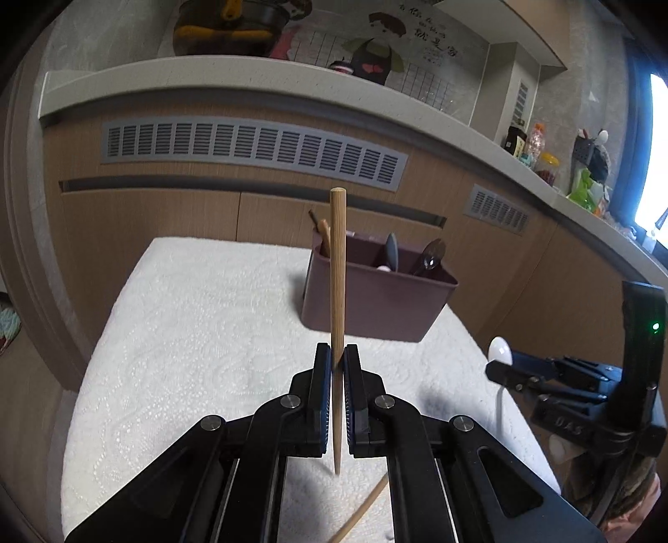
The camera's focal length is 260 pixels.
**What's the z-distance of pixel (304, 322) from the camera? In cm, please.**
32.2 centimeters.

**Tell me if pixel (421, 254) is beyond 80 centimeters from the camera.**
No.

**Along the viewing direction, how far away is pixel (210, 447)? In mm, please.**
53 millimeters.

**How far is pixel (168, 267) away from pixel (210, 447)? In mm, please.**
370 millimeters.

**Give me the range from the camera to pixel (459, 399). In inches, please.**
10.9 inches.

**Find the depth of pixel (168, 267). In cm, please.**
33.8 centimeters.

